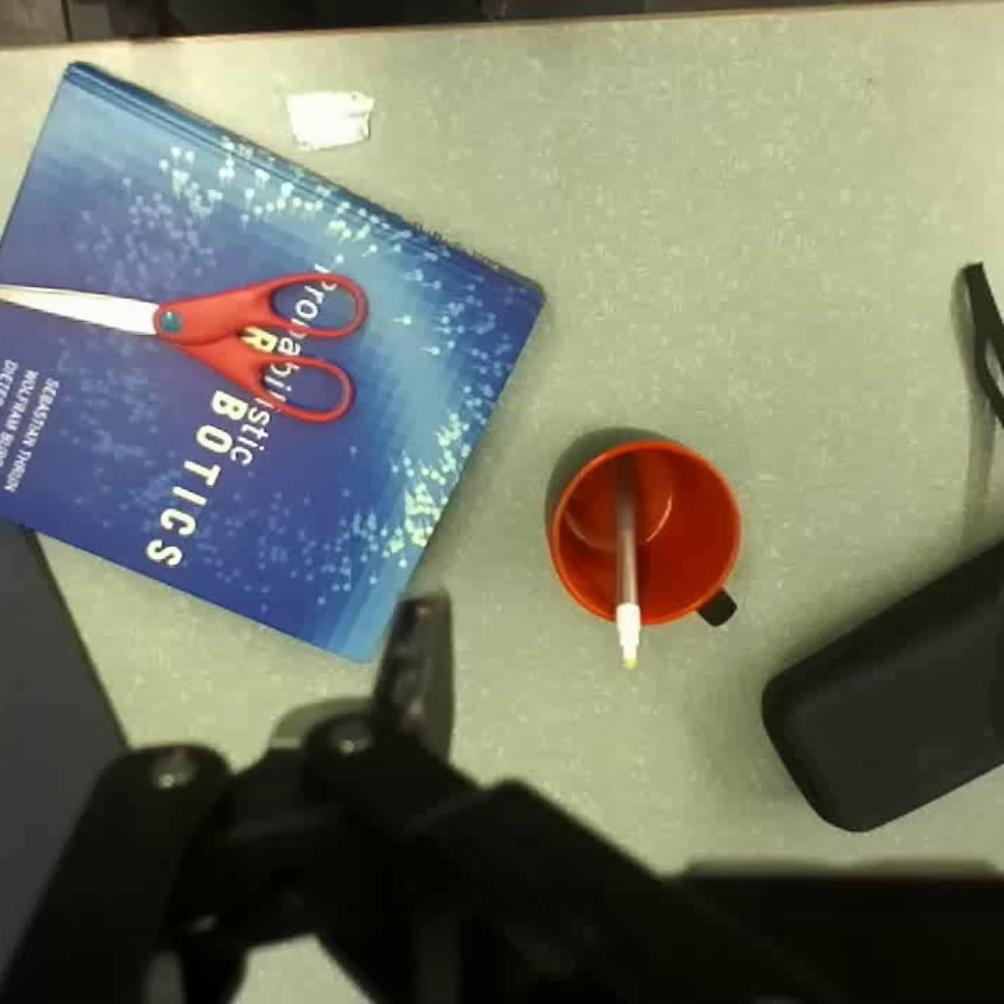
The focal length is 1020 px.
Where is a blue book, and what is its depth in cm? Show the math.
Position in the image: (227, 448)
Edge pixels: (132, 568), (310, 174)
Size in pixels = sqrt((310 - 132)^2 + (568 - 174)^2) = 432 px
Real size ≈ 21.0 cm
Distance from the camera = focal length * real size / size in pixels = 1020 * 21.0 / 432 = 49.6 cm
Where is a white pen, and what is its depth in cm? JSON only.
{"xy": [630, 573], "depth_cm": 48.5}
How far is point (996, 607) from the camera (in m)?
0.530
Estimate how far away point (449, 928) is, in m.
0.096
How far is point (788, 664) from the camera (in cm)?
58.5
